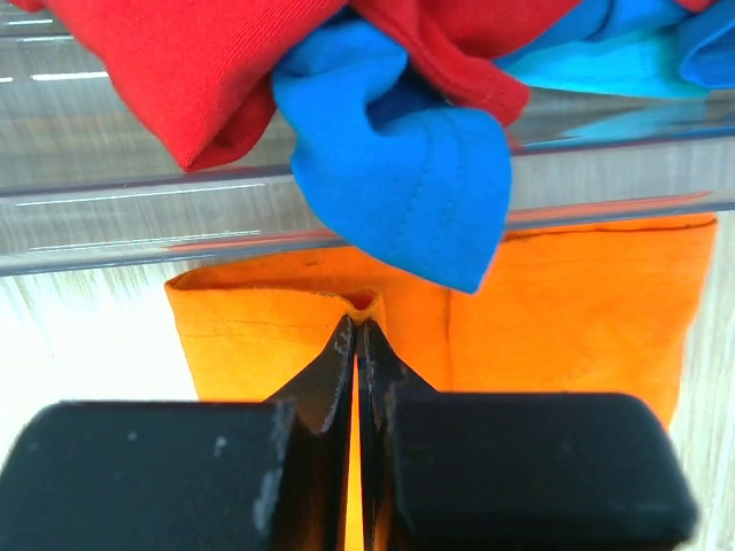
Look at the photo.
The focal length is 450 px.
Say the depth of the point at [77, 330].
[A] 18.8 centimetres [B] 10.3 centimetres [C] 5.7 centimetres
[A] 18.8 centimetres
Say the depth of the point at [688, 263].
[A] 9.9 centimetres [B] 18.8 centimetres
[B] 18.8 centimetres
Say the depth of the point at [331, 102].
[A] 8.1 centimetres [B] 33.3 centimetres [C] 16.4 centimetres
[A] 8.1 centimetres
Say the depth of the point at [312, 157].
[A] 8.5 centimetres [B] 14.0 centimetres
[A] 8.5 centimetres
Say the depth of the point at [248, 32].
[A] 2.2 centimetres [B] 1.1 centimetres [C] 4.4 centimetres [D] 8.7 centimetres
[D] 8.7 centimetres
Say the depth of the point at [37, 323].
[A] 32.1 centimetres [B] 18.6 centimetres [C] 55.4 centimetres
[B] 18.6 centimetres
